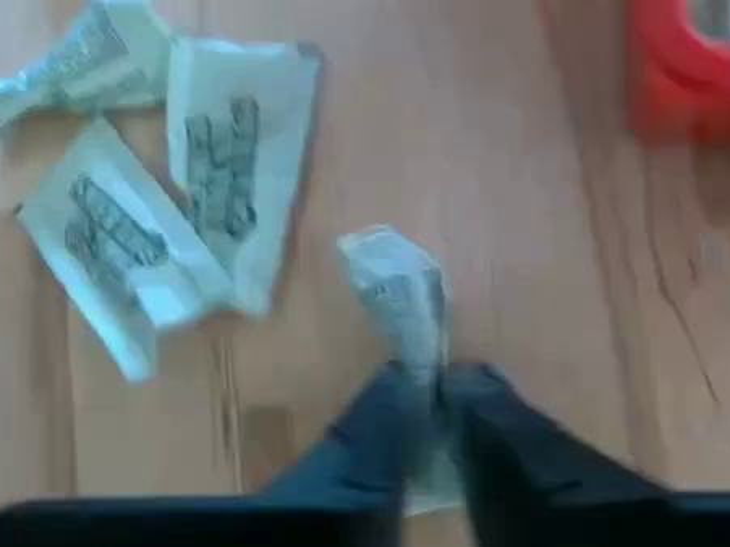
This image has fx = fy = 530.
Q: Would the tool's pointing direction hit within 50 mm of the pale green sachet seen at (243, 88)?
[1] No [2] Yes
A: [1] No
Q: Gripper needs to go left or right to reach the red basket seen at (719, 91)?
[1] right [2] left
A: [1] right
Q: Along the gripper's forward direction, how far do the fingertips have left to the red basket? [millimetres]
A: 8 mm
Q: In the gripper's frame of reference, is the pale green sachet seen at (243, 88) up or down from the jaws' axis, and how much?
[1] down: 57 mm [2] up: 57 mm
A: [2] up: 57 mm
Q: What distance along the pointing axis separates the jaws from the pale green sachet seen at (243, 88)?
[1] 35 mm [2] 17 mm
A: [1] 35 mm
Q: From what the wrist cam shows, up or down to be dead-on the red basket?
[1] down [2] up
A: [2] up
